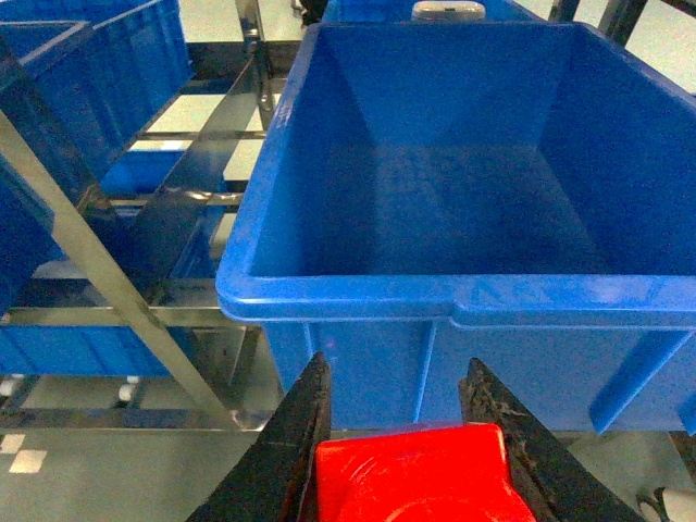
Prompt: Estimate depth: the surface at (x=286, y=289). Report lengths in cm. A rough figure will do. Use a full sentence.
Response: The camera sees the surface at (x=286, y=289) at a depth of 21 cm.

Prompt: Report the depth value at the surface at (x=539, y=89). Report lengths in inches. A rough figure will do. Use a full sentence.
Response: From the viewpoint of this photo, the surface at (x=539, y=89) is 24 in away.

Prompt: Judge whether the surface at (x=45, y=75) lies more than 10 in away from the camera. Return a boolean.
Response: true

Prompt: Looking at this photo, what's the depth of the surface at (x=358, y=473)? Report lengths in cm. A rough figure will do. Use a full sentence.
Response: The z-distance from the camera to the surface at (x=358, y=473) is 7 cm.

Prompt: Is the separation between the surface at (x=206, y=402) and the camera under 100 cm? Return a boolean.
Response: true

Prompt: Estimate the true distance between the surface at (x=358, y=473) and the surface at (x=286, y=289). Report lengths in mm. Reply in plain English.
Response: Straight-line distance, the surface at (x=358, y=473) to the surface at (x=286, y=289): 150 mm.

